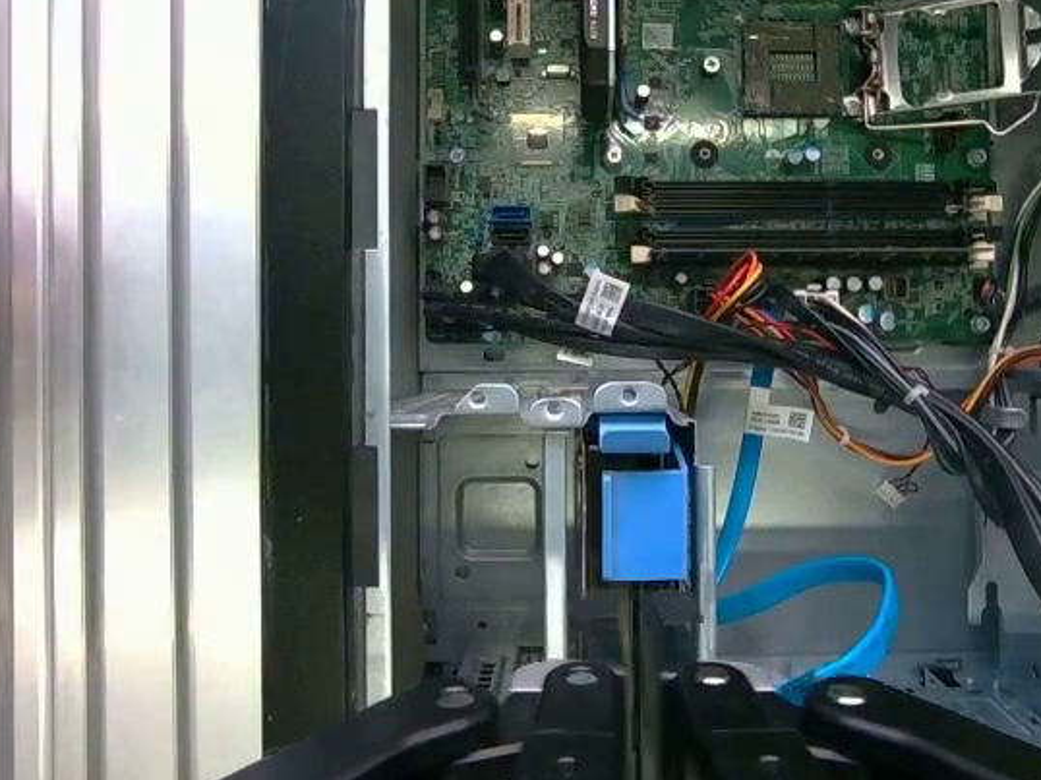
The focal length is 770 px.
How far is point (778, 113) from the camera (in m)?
0.327
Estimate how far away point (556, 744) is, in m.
0.092
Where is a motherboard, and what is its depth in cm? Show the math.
Pixel: (651, 59)
Edge pixels: (424, 99), (951, 99)
Size in the image = 951 - 424 = 527 px
Physical size ~ 21.8 cm
Depth = focal length * physical size / size in the image = 770 * 21.8 / 527 = 31.9 cm
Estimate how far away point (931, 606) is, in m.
0.341
